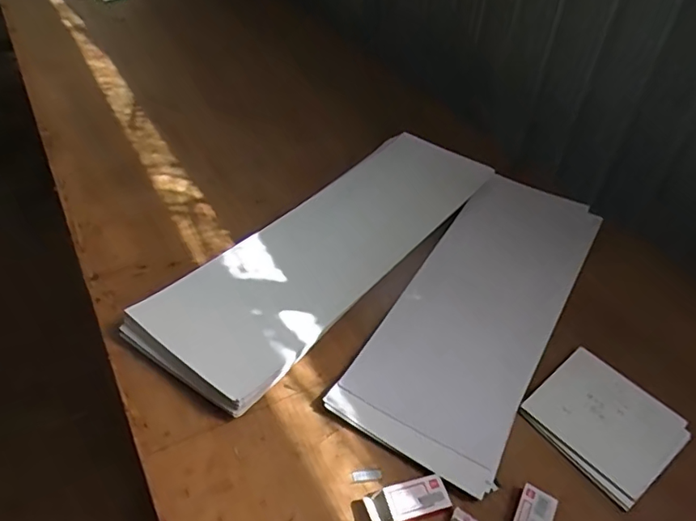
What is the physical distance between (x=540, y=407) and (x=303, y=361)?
1.043 ft

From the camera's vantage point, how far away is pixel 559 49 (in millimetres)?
1144

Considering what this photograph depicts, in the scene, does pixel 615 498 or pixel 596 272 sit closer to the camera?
pixel 615 498

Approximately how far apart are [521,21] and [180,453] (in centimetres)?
115.5

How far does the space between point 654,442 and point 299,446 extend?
44.5 cm

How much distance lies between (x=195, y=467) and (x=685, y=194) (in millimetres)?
1007

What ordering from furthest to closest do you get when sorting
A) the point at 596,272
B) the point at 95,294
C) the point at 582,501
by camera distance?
the point at 596,272 → the point at 95,294 → the point at 582,501

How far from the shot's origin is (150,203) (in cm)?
88.8

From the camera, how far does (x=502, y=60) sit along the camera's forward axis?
4.230ft

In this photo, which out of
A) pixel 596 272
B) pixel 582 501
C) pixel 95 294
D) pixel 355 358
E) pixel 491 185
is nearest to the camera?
pixel 582 501

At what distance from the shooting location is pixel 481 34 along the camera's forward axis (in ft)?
4.229

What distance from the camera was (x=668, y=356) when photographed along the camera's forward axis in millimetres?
728

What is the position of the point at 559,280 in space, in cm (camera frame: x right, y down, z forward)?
(35.3, 3.3, 86.1)

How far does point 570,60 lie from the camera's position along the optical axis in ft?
3.731

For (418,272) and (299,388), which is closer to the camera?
(299,388)

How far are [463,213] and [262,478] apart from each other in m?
0.593

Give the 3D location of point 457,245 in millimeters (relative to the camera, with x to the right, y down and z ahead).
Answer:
(190, -26, 893)

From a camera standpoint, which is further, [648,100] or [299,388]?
[648,100]

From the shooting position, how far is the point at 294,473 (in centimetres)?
58.6

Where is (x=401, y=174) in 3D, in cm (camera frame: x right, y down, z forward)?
(10.3, -16.7, 100.1)

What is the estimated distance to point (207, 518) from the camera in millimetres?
542

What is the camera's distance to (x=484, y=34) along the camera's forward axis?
4.216 feet

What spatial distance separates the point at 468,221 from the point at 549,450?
0.439 m
